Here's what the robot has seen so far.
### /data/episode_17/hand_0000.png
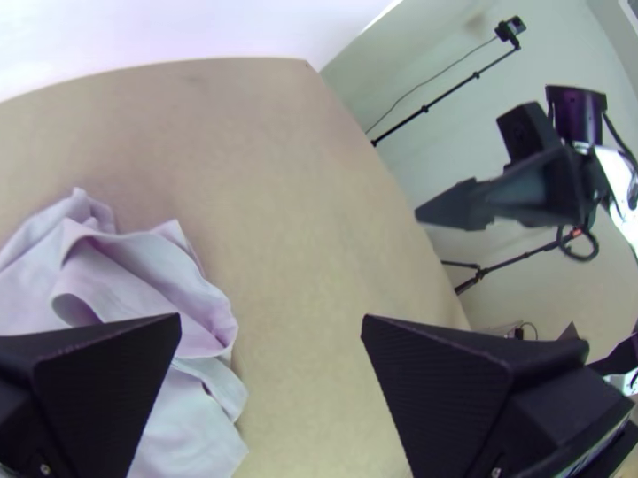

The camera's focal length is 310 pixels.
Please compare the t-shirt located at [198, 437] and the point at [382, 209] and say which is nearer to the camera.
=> t-shirt located at [198, 437]
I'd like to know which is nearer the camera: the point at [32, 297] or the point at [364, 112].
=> point at [32, 297]
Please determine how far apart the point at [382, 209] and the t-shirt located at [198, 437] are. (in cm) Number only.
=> 43.8
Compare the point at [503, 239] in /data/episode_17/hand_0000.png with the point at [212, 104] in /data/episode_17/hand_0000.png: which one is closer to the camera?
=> point at [212, 104] in /data/episode_17/hand_0000.png
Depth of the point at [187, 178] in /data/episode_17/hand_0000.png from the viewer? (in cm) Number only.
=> 27.5
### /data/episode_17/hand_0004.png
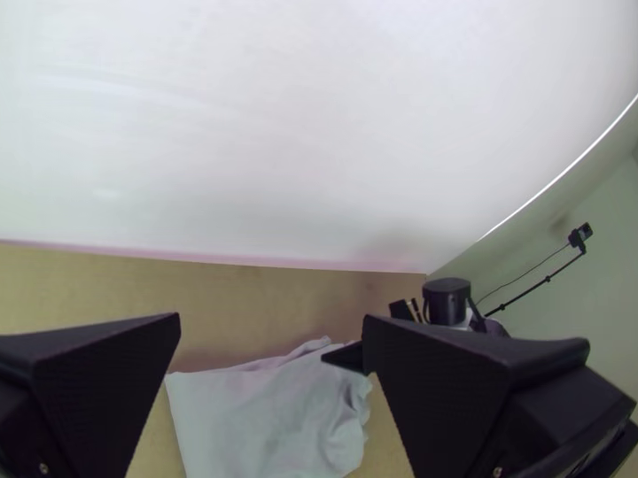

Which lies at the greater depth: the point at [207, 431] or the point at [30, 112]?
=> point at [207, 431]
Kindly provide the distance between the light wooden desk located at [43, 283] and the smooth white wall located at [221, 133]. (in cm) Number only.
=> 30.6
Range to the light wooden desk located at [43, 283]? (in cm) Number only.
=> 27.5
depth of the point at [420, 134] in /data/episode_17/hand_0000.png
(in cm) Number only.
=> 170.3
